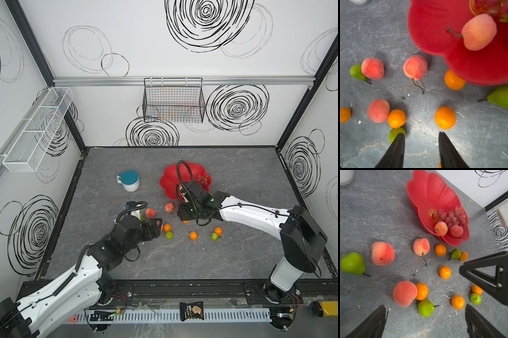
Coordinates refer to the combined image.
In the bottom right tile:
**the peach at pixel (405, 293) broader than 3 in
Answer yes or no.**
No

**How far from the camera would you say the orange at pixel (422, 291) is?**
19.0 cm

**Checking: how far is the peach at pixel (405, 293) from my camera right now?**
16.0 cm

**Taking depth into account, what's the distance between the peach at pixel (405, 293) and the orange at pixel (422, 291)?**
4.2 cm

